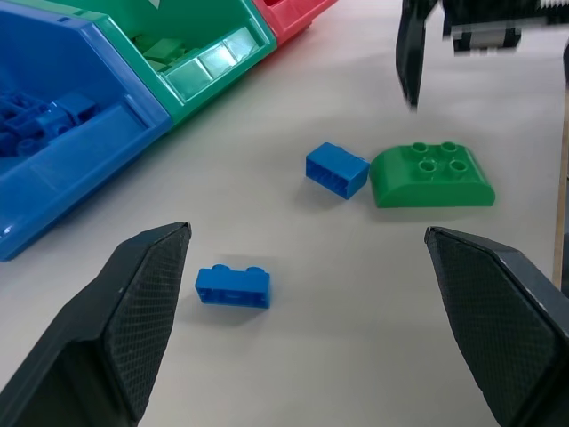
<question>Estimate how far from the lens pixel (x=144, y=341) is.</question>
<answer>The distance from the camera to pixel (x=144, y=341) is 2.7 in.</answer>
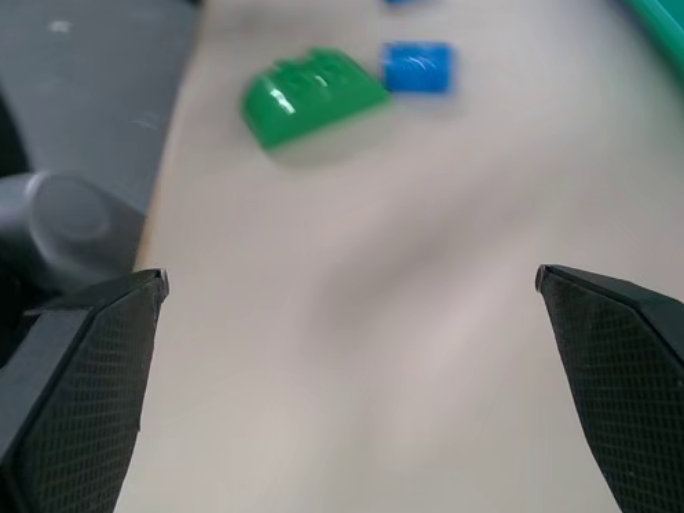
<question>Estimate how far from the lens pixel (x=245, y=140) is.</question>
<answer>The distance from the camera to pixel (x=245, y=140) is 9.7 in.</answer>
